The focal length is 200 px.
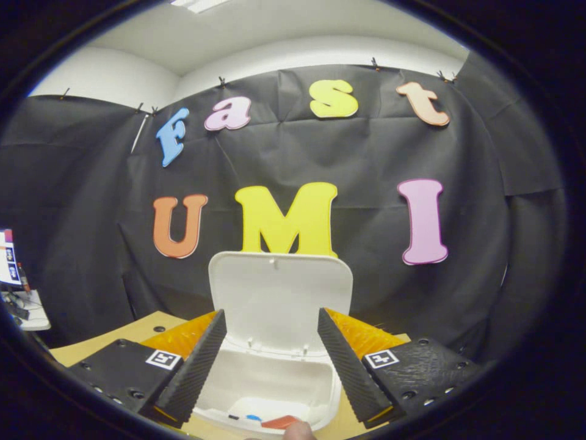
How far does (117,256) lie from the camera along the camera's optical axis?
714 millimetres

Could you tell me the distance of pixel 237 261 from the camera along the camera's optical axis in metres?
0.232

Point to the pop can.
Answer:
[281, 421]

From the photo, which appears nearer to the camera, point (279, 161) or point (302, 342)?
point (302, 342)

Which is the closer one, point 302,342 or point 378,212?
point 302,342

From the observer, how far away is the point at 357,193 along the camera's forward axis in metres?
0.582

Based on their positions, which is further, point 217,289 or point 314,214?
point 314,214

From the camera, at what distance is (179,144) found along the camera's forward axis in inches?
29.70

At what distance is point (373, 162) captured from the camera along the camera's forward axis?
1.901ft

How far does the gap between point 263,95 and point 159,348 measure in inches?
37.37

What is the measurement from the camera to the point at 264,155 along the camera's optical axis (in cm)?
65.5

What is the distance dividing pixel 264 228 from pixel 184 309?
0.576 m

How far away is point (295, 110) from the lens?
64.7 centimetres

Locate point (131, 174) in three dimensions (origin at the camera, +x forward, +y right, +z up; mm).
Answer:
(778, -886, 304)

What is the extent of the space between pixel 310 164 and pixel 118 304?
1.230m

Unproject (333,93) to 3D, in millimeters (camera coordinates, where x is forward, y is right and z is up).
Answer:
(614, 179, 576)

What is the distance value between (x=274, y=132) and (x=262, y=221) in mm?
376

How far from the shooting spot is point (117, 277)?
2.246 feet
